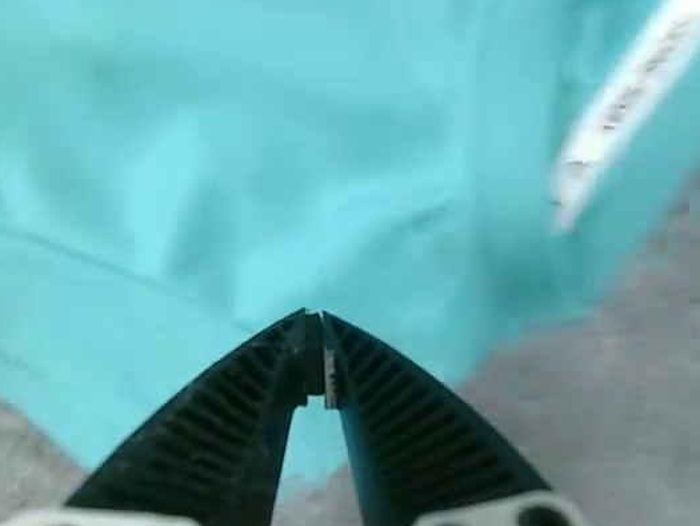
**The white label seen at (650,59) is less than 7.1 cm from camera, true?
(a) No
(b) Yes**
a

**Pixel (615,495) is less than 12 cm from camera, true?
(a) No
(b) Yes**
a

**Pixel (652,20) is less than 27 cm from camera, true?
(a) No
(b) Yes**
b

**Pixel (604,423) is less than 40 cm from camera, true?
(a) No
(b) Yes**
b

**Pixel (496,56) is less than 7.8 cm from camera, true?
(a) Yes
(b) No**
b

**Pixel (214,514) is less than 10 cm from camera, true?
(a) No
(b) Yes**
b

